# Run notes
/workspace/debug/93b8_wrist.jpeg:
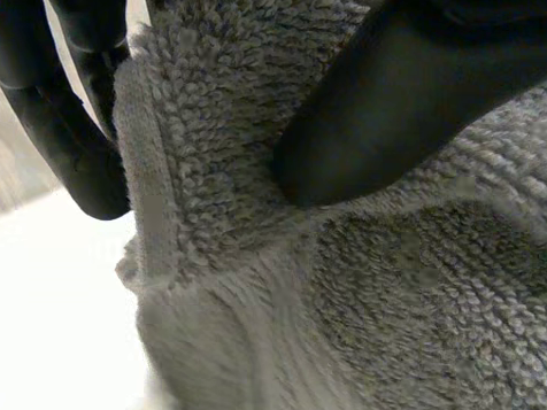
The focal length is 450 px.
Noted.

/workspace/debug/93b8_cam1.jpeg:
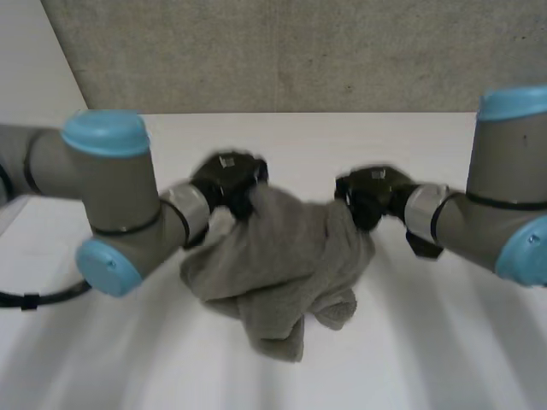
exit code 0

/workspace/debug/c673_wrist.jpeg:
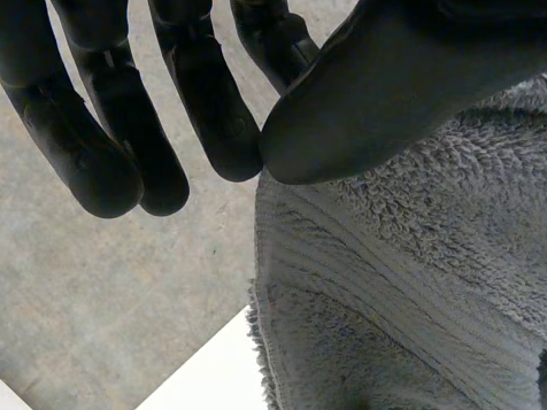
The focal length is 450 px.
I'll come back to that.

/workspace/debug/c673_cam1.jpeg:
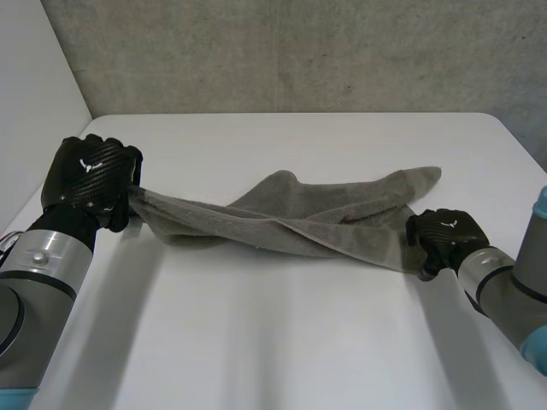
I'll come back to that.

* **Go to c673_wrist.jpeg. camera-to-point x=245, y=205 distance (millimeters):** 717
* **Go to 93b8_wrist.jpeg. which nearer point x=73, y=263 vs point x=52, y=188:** point x=73, y=263
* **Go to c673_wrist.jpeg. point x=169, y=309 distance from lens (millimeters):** 687
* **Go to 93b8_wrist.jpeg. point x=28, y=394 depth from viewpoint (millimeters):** 260
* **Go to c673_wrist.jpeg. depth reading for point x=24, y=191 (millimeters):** 628
